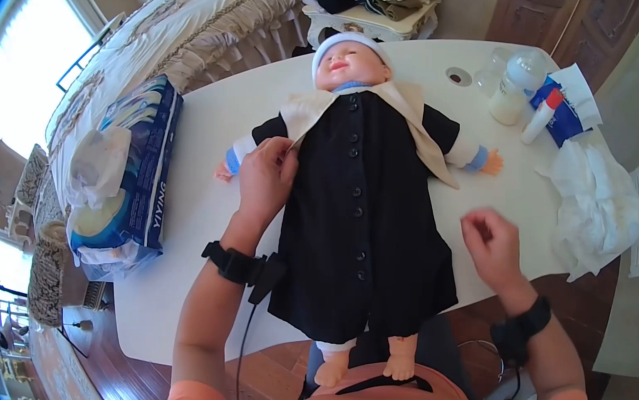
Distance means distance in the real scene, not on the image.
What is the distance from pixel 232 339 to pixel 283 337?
0.255 feet

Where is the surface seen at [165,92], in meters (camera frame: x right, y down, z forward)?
(-0.330, -0.226, 0.436)

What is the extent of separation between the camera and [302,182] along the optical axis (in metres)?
0.317

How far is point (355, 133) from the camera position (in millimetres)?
288

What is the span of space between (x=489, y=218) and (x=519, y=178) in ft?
0.568

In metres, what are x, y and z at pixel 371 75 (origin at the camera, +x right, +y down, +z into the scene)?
(0.070, -0.177, 0.327)

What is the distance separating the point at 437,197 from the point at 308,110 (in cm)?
22.0

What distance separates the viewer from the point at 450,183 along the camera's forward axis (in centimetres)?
34.7

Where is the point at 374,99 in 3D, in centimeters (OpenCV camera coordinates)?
(6.9, -13.0, 30.7)

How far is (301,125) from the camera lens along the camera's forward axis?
342 millimetres

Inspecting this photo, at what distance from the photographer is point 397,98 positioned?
1.007 feet

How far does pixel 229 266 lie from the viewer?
0.877 feet

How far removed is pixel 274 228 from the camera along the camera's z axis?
36.9cm

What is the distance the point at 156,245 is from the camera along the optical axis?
362mm

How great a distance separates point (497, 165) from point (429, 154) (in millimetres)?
125

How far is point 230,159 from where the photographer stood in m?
0.388

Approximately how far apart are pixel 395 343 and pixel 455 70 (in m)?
0.517

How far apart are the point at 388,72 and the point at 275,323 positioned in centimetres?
40.7
